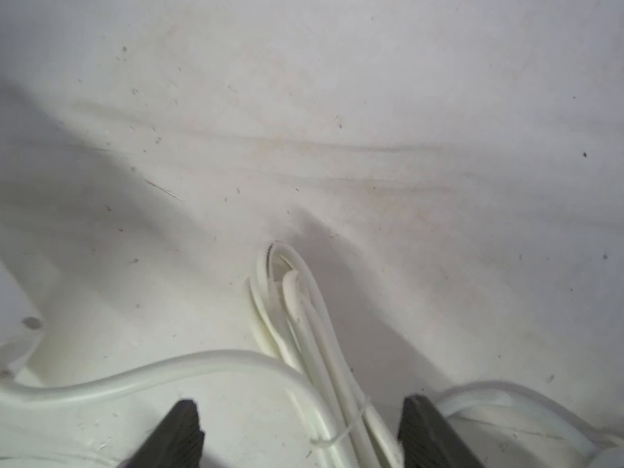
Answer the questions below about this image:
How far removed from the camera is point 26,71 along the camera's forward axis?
232mm

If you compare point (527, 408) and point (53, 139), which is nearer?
point (527, 408)

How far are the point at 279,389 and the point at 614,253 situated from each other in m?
0.180

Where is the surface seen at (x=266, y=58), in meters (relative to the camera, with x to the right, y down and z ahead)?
(-0.028, -0.101, 0.220)

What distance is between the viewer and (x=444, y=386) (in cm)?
18.8

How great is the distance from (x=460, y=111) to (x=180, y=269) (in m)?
0.177

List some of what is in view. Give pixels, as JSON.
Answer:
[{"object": "coiled white cable", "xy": [324, 342]}]

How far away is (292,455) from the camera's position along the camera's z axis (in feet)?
0.619

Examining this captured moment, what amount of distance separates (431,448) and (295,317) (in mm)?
114

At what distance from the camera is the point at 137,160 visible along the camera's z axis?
21.7 cm

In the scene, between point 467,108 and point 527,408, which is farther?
point 467,108

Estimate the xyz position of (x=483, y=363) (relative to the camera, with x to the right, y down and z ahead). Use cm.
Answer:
(8.4, 5.8, 18.8)

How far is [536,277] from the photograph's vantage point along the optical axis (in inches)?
7.54

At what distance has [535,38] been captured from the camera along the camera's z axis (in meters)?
0.210

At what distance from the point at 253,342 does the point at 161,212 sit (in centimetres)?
8.7

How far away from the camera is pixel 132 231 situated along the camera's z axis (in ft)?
0.692

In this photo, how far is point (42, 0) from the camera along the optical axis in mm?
240

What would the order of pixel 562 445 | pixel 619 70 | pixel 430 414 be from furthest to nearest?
pixel 619 70
pixel 562 445
pixel 430 414
